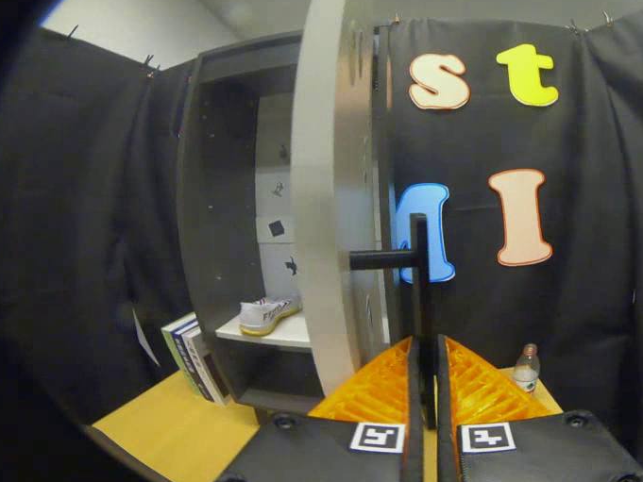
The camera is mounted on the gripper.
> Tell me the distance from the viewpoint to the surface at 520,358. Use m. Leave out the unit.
0.532
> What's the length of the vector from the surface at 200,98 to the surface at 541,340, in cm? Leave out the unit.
110.8
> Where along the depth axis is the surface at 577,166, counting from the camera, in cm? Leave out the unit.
60.4
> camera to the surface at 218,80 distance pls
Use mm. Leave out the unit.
525
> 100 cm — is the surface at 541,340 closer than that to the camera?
Yes
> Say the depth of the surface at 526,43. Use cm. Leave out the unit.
61.4
